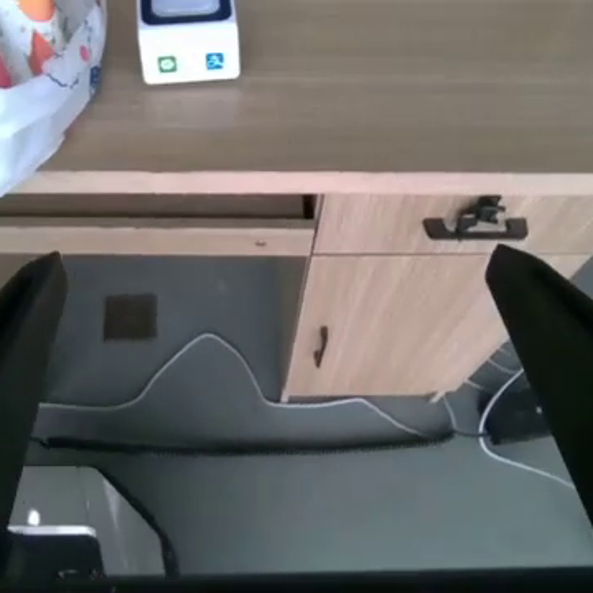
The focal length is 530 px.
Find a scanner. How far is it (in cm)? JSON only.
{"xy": [188, 37], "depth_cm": 49.4}
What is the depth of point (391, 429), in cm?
106.9
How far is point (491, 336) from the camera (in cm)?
78.4
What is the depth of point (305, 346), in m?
0.811
